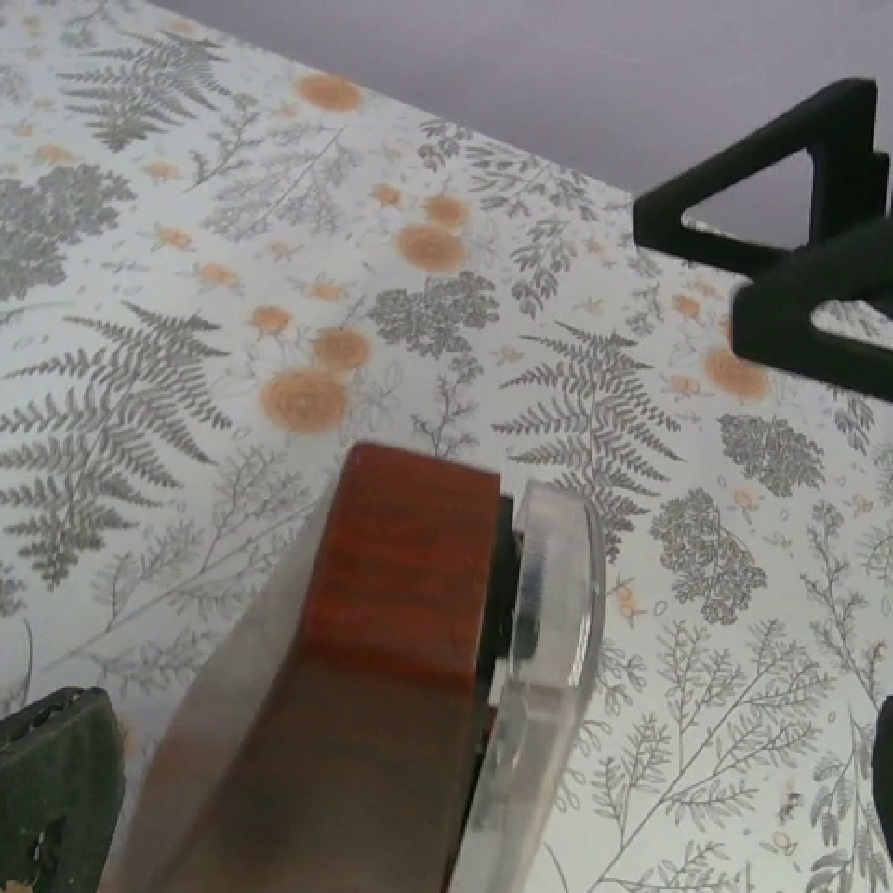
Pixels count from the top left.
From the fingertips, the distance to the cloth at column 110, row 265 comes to 0.392 m.
